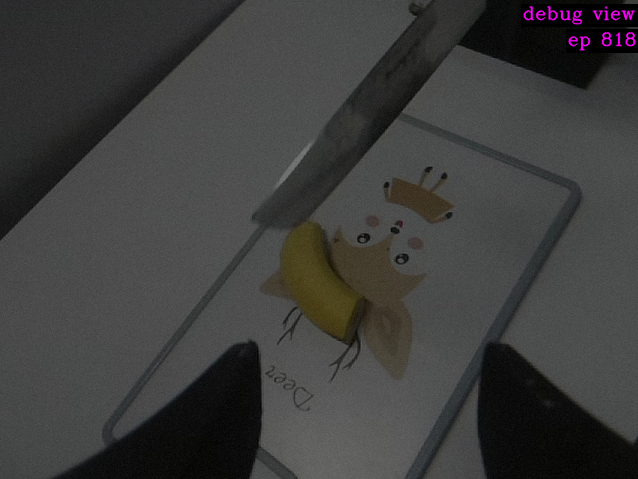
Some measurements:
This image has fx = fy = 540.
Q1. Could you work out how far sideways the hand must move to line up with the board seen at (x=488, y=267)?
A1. 93 mm right

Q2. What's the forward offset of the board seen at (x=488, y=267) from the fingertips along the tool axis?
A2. roughly 274 mm

